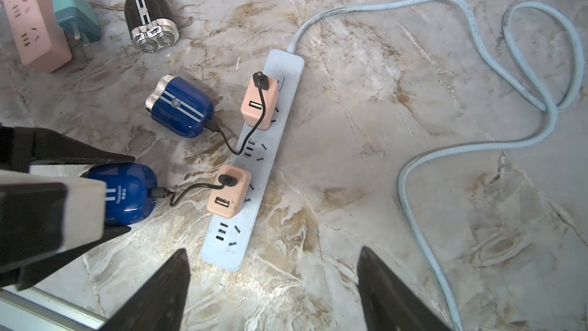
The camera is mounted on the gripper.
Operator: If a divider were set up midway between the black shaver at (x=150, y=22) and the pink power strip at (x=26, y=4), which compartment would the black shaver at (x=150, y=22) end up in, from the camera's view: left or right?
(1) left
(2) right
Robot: (2)
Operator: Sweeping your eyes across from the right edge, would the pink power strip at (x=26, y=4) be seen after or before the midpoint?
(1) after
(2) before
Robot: (1)
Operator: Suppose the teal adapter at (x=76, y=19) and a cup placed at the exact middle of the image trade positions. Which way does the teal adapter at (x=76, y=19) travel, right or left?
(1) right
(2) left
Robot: (1)
